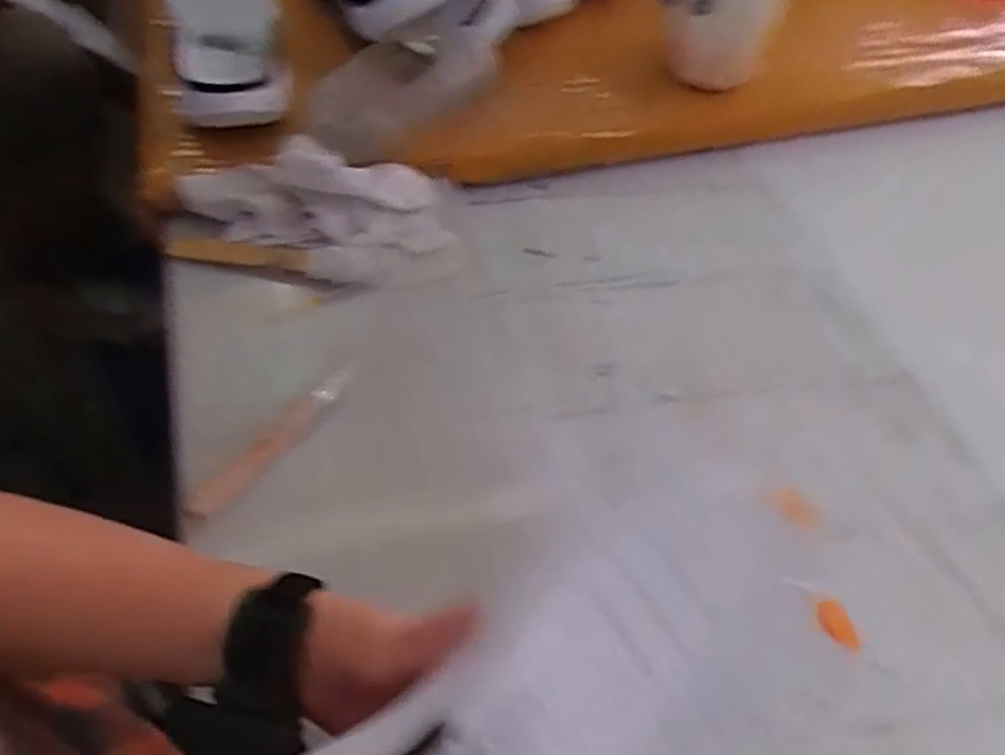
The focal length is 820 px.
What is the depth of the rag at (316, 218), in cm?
70.7
